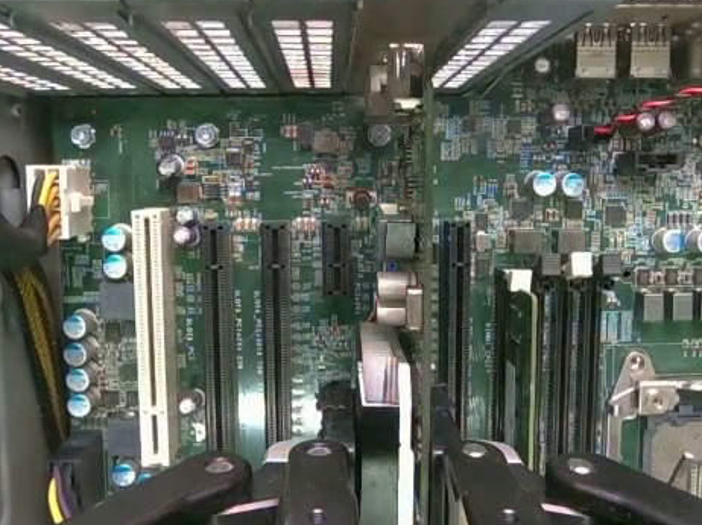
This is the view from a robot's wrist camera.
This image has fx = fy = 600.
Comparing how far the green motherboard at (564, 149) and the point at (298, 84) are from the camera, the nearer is the point at (298, 84).
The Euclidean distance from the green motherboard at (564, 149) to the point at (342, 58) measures 3.9 in.
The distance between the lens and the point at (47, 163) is 7.9 in.
